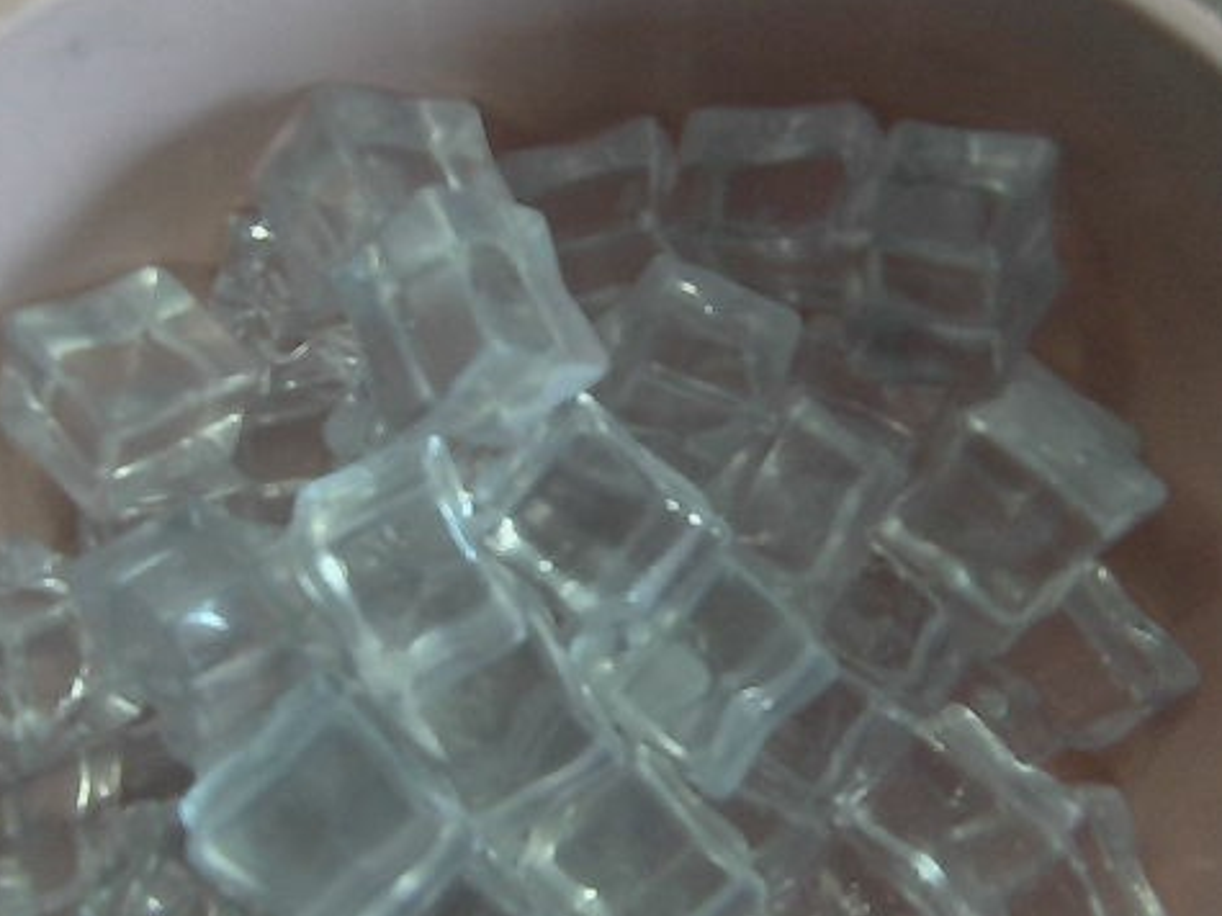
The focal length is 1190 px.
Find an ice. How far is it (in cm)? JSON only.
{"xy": [474, 335], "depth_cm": 13.7}
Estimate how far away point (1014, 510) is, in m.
0.144
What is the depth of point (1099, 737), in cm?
16.4
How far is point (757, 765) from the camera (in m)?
0.158
